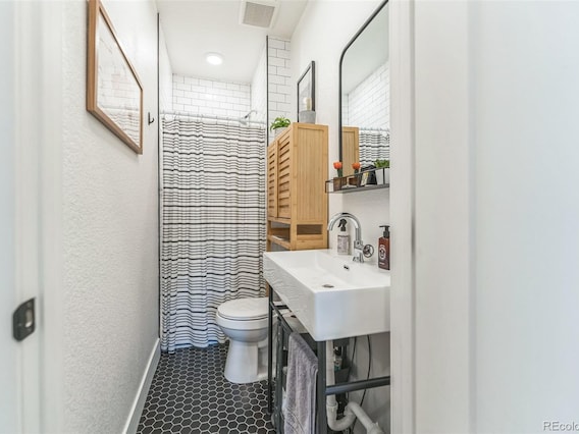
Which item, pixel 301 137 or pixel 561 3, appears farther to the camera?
pixel 301 137

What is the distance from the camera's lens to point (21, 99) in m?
0.45

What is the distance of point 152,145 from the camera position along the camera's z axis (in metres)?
2.00

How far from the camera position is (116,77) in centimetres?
111

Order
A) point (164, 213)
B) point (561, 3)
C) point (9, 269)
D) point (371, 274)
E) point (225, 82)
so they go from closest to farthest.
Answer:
point (561, 3) < point (9, 269) < point (371, 274) < point (164, 213) < point (225, 82)

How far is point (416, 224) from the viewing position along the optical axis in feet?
1.74

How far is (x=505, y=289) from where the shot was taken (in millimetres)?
399

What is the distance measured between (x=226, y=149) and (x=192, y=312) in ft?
4.53

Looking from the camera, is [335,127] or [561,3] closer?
[561,3]

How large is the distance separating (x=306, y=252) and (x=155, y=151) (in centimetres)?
140

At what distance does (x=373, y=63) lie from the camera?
1.32 metres

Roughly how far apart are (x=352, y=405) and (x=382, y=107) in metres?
1.29

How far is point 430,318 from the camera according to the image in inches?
19.7

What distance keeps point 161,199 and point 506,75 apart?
7.43 feet

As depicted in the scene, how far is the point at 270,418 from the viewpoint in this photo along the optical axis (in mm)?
1557

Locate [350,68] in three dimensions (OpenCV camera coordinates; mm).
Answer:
(324, -797, 1517)

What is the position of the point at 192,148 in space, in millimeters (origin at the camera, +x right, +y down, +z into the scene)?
(-790, -557, 2251)

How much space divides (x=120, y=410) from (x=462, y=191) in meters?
1.54

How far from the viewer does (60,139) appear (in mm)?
552

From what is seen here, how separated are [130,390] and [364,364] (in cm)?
116

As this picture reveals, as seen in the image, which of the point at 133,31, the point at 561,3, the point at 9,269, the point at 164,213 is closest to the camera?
the point at 561,3

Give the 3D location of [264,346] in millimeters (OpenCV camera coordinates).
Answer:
(-183, 940, 2027)
